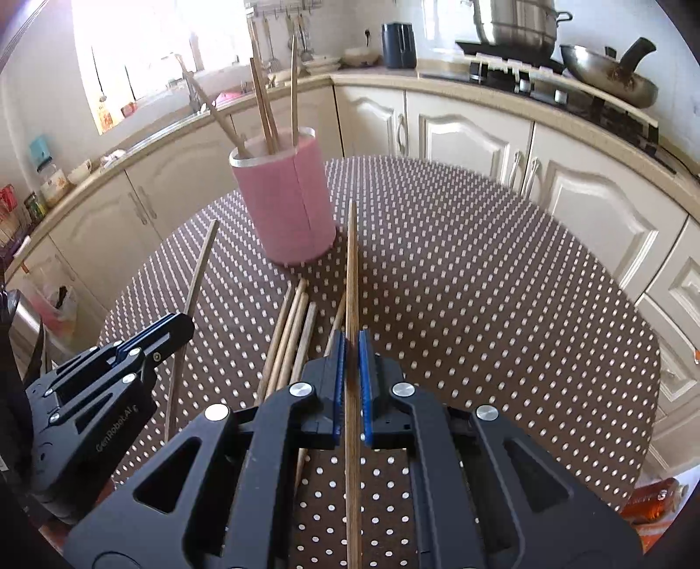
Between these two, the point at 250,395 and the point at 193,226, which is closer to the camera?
the point at 250,395

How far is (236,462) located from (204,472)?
0.057 feet

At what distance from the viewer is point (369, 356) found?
9.6cm

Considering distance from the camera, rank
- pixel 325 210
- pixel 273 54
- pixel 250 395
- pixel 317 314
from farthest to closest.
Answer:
pixel 273 54 > pixel 325 210 > pixel 317 314 > pixel 250 395

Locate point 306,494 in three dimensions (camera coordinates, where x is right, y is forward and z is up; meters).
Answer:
(-0.028, 0.122, -0.139)

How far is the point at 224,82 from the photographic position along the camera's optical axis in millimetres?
1068

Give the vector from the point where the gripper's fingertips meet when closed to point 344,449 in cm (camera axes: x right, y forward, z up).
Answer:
(-0.6, 1.4, -7.7)

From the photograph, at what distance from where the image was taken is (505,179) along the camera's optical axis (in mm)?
576

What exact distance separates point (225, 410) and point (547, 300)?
0.251 meters

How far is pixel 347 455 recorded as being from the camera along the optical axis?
10.0 centimetres

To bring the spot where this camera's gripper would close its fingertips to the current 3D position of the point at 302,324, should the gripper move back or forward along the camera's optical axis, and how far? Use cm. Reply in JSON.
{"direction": "forward", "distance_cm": 8.4}

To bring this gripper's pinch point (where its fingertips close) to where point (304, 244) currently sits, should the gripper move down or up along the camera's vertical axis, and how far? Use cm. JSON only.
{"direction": "up", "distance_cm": 6.0}

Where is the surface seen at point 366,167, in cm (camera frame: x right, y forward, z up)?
(2.3, 39.5, 15.8)

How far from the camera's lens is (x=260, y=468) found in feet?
0.141

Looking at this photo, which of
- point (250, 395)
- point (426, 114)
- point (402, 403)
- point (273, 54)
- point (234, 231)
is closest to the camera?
point (402, 403)

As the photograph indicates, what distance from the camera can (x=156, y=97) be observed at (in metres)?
0.925

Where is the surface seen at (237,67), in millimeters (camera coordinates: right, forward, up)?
(-623, 1061, 1102)

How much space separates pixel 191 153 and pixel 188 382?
0.888m

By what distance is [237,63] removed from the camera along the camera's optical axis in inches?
43.42

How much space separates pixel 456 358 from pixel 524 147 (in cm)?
56.1

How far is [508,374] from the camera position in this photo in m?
0.159

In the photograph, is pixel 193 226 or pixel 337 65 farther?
pixel 337 65

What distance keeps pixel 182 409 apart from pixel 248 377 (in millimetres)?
68

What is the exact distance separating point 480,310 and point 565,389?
0.100 m

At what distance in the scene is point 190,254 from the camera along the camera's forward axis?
302 millimetres

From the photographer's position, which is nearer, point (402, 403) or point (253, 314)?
point (402, 403)

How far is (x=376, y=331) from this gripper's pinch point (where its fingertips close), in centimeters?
7.6
